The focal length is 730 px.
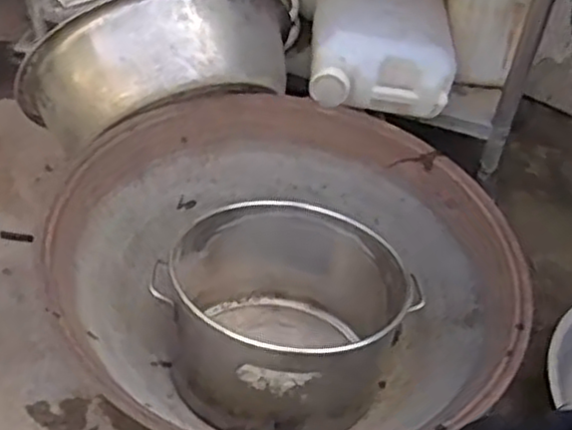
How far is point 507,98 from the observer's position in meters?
1.87

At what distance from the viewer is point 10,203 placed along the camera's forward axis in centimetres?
183.4

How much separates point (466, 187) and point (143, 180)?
65.0cm

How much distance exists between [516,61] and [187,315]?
110.6 centimetres

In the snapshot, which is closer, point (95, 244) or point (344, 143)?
point (95, 244)

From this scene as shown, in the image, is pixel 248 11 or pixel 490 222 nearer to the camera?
pixel 490 222

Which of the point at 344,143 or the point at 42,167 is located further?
the point at 42,167

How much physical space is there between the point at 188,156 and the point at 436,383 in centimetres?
68.6

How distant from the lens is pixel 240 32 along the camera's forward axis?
1.59 m

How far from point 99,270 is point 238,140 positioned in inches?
16.62

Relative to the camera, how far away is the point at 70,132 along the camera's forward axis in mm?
1681

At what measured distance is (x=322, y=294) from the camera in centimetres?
150.5

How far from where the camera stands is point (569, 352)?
158.3 cm

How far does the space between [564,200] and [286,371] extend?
1.16 meters

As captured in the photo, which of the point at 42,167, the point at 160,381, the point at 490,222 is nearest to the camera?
the point at 160,381

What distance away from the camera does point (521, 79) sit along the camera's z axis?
1.84 metres

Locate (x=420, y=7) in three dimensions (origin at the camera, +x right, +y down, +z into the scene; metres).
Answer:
(0.352, -0.544, 1.913)

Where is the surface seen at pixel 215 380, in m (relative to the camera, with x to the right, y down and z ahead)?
(-0.112, 0.265, 1.181)

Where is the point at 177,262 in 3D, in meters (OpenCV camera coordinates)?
(-0.183, 0.081, 1.251)

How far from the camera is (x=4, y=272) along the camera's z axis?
1.66 metres

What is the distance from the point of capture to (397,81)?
5.588ft

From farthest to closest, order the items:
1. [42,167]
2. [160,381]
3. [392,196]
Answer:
[42,167]
[392,196]
[160,381]

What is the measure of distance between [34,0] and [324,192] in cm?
113.3
